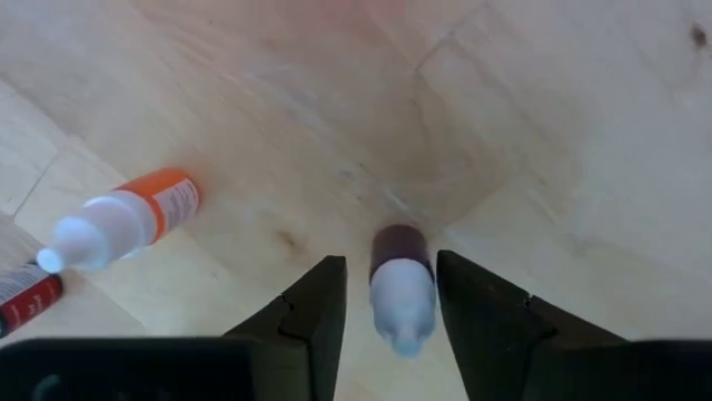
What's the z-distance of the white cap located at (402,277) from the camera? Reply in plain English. Somewhere near 9.1 centimetres.
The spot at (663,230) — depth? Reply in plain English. The spot at (663,230) sits about 11.2 centimetres away.
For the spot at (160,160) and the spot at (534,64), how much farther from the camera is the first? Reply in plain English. Estimated 2.1 centimetres.
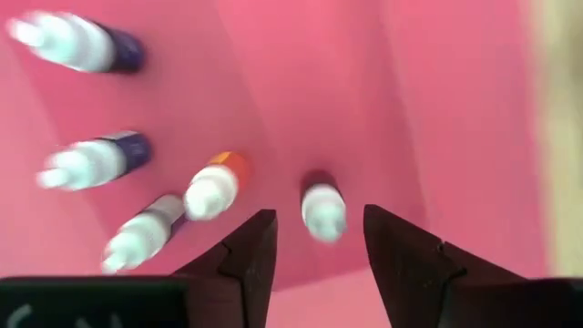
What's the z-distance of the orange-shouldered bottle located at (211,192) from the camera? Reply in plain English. Somewhere near 10.9 centimetres.
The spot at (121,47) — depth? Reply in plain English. The spot at (121,47) sits about 11.8 centimetres away.
